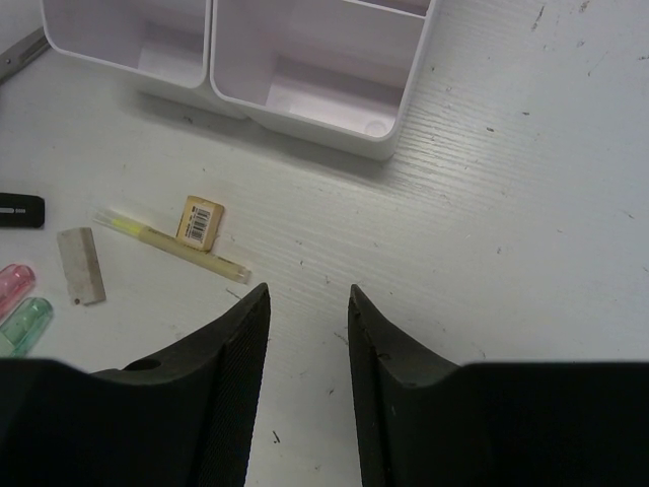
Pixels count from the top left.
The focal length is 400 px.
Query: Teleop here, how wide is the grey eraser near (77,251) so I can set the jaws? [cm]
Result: 2.3 centimetres.
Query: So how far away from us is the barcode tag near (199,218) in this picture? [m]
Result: 0.262 metres.
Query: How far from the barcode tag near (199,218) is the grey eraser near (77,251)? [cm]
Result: 9.8 centimetres.
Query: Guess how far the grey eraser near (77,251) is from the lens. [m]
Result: 0.281 metres.
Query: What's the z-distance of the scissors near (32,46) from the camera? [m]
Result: 0.287 metres.
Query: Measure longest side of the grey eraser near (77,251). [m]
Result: 0.054 metres.
